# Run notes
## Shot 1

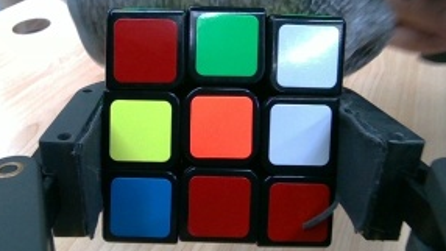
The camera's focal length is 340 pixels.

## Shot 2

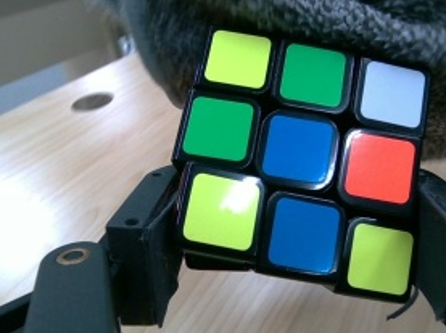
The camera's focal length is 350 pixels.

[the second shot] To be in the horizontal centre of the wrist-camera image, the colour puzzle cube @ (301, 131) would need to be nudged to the left.
